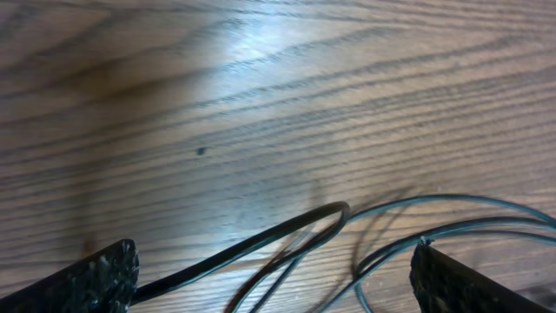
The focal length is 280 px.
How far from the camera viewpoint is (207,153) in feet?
0.50

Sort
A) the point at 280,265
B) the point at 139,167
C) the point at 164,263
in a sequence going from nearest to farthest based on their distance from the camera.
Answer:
the point at 139,167 → the point at 164,263 → the point at 280,265

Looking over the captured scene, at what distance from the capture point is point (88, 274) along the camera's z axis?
70mm

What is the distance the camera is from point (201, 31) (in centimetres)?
13.4

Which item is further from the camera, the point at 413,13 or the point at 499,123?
the point at 499,123

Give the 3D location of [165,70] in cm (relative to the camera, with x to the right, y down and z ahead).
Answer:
(-5.4, -4.1, 13.5)

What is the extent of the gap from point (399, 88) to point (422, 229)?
11.4 cm

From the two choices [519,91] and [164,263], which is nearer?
[164,263]

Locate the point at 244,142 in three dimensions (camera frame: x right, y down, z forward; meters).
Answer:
(-0.019, -0.008, 0.157)

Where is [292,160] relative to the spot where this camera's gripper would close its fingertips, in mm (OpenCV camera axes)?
(9, -32, 73)

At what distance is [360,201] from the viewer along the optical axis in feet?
0.63

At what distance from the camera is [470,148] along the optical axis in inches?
8.02

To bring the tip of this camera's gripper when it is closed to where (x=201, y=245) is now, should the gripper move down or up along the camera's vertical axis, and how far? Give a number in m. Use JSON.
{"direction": "down", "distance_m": 0.020}

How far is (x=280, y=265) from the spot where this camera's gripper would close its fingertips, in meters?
0.10

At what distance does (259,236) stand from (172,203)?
0.188ft

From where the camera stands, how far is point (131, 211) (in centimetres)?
15.2

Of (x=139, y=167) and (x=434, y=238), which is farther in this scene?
(x=434, y=238)

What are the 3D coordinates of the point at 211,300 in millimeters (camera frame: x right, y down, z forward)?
(-44, 94, 185)

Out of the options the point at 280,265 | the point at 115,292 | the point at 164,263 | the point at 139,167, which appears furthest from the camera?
the point at 280,265

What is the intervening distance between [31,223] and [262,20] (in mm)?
155

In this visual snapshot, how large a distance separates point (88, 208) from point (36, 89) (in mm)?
61

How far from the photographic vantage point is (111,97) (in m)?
0.13

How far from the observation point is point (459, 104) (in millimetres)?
188

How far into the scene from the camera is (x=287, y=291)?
0.20 m

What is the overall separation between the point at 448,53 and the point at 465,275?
151mm

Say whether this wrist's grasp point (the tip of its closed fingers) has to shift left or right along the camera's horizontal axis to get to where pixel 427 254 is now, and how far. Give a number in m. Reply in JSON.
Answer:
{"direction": "right", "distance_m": 0.047}

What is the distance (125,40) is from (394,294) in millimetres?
259
